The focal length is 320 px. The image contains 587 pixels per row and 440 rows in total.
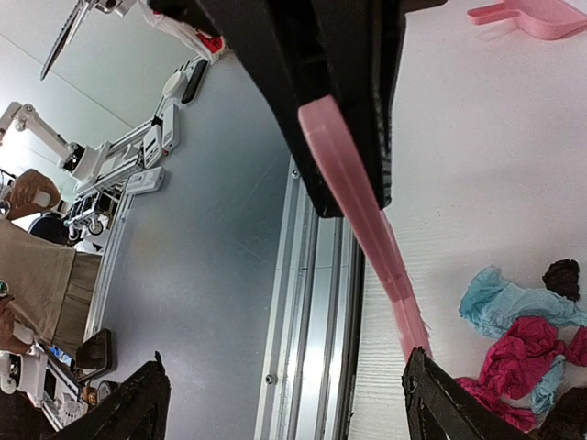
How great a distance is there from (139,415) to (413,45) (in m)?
0.502

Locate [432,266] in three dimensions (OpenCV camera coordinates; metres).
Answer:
(0.134, 0.042, 0.269)

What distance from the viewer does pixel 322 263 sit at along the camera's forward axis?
324 mm

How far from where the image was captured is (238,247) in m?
0.403

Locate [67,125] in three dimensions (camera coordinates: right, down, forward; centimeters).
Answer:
(-131.5, -57.1, 151.7)

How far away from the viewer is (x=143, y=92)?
1.329 meters

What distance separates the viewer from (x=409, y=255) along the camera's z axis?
28.6cm

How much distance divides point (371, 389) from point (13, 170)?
2556mm

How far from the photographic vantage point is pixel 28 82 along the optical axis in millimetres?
1172

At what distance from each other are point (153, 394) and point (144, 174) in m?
0.603

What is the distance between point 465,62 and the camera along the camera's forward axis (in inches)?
12.94

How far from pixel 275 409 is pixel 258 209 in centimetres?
24.5

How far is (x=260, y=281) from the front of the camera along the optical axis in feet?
1.183

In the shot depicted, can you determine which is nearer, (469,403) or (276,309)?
(469,403)

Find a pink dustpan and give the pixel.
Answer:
(537, 16)

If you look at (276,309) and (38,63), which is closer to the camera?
(276,309)

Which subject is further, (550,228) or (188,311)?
(188,311)

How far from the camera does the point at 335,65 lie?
6.6 cm
